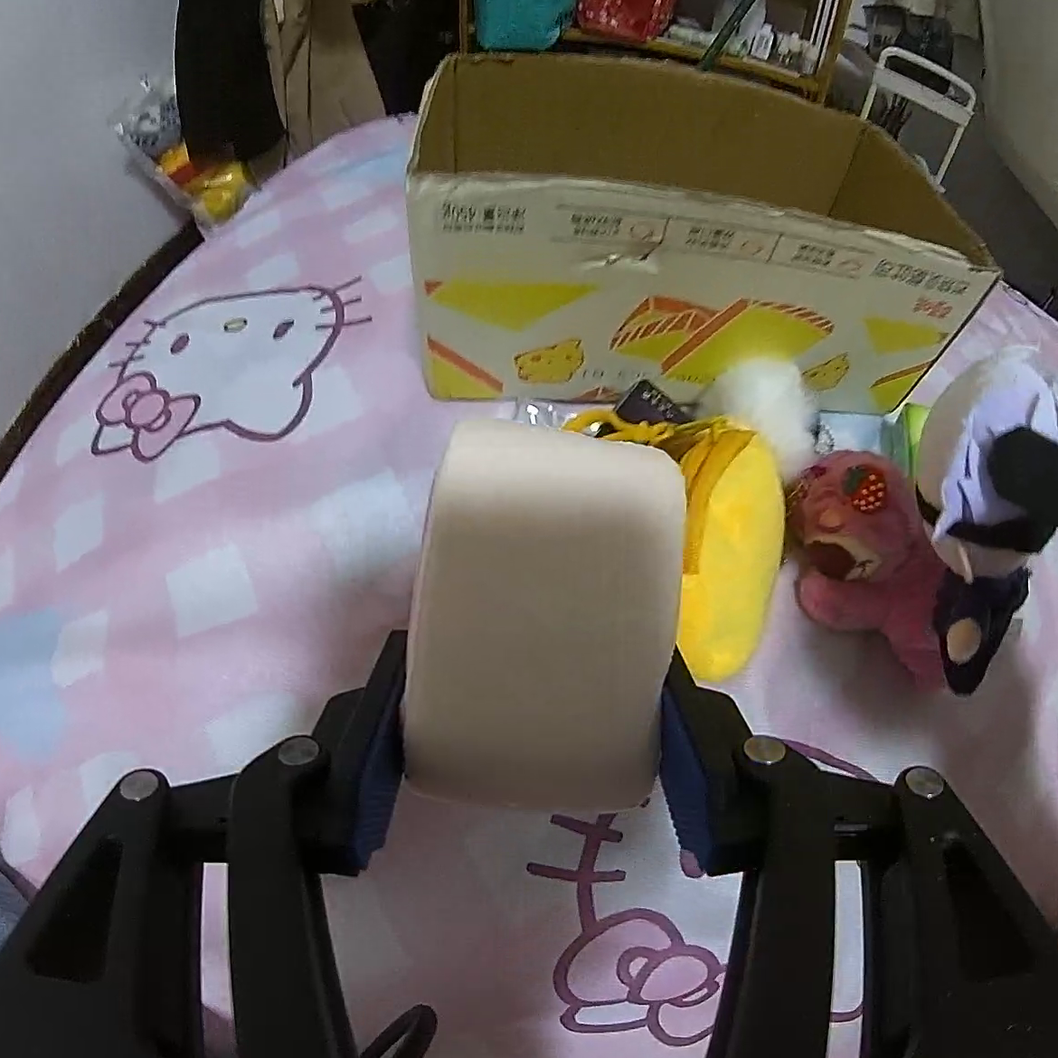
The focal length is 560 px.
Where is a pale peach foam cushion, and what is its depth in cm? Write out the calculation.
Location: (546, 609)
Edge pixels: (412, 603), (675, 634)
Size in the image = sqrt((675 - 412)**2 + (634 - 603)**2) = 265 px
True size ~ 4.7 cm
Depth = focal length * true size / size in the image = 560 * 4.7 / 265 = 9.9 cm
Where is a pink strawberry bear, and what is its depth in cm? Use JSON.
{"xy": [863, 545], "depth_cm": 17.8}
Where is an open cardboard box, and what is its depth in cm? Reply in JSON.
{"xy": [673, 310], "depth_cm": 19.2}
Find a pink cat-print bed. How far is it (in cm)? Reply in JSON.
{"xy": [250, 545], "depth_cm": 20.2}
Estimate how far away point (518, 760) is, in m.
0.089
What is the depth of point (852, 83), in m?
0.675
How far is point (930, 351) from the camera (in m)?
0.208
